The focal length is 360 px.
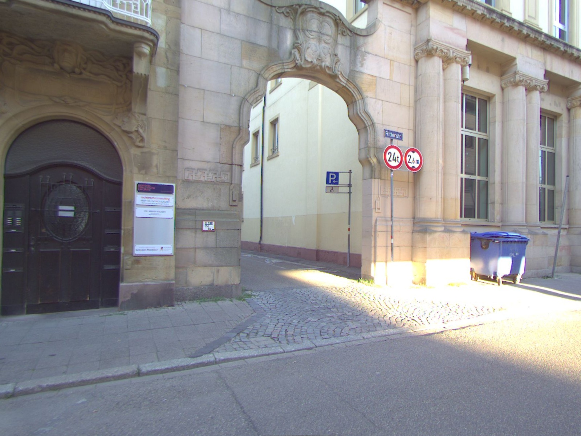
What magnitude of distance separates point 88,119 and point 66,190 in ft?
3.84

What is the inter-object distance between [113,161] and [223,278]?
2.77 metres

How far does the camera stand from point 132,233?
6.03m

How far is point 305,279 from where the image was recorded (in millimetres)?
8835

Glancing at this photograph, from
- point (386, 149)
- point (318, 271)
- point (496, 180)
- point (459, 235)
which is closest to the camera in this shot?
point (386, 149)

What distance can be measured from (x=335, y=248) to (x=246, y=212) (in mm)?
9801

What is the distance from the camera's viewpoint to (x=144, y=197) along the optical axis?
20.2 ft

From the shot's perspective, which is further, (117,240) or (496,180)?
(496,180)

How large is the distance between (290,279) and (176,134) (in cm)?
408

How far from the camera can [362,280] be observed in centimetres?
871

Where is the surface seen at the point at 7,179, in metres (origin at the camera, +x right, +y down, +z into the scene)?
(-4.26, -0.55, 5.57)

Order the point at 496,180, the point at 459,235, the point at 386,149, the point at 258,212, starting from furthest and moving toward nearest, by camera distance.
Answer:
the point at 258,212, the point at 496,180, the point at 459,235, the point at 386,149

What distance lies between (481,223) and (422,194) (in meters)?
2.91

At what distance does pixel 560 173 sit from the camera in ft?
40.9

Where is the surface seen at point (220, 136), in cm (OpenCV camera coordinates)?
(-138, -155, 711)

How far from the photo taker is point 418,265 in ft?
29.0

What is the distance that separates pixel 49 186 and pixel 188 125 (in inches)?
97.3

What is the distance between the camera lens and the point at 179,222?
6659 mm

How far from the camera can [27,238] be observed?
5.73m

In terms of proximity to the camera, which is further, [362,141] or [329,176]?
[329,176]

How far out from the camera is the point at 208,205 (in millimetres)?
6973

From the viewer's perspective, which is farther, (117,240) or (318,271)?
(318,271)

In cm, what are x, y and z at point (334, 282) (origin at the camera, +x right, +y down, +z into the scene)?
(107, 150, 863)
